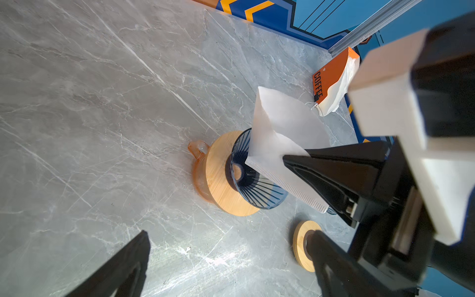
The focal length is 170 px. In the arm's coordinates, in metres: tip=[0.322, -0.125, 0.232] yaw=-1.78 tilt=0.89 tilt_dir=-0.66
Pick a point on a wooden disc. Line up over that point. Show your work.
Wooden disc: pixel (230, 201)
Where the gripper would land: (167, 216)
Gap right in the image ≈ 0.065 m
Gap up in the image ≈ 0.021 m
Image right, in the arm's axes = (cos(yaw), sin(yaw)) = (cos(-1.78), sin(-1.78)) = (-0.208, -0.978)
Image up, in the arm's axes = (-sin(yaw), cos(yaw)) = (0.978, -0.208)
Move = gap right × image right + gap up × image up = 0.065 × (-0.208, -0.978) + 0.021 × (0.978, -0.208) = (0.007, -0.068) m
Target = tip + move = (0.322, -0.125) + (0.007, -0.068) = (0.329, -0.193) m
Distance to move = √(0.007² + (-0.068)²) = 0.068 m
Lined up before moving (within 0.02 m)? 0.068 ≥ 0.02, so no
